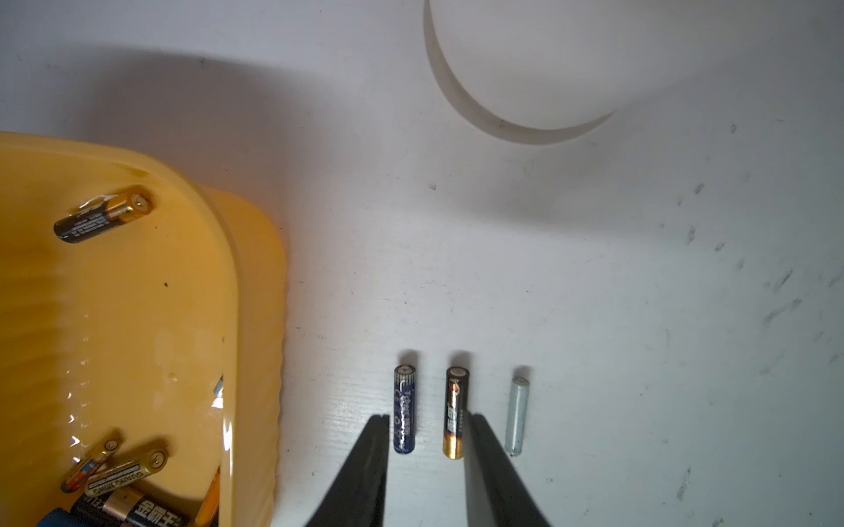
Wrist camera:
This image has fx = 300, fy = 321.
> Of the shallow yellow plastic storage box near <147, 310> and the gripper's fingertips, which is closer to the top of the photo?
the shallow yellow plastic storage box near <147, 310>
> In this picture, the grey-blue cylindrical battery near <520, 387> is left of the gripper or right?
right
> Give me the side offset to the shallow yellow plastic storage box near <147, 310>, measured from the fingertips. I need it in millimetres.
left by 172 mm
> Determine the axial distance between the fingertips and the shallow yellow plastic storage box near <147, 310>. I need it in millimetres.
89 mm
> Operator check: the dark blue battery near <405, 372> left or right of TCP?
left
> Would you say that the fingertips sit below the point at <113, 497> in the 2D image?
no
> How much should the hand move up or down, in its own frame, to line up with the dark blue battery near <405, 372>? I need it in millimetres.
down by 46 mm
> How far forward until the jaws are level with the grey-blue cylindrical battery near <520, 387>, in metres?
0.064 m
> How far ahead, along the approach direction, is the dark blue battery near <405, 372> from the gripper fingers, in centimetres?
6.8 cm
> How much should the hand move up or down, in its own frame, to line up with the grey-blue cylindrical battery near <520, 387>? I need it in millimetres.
down by 53 mm
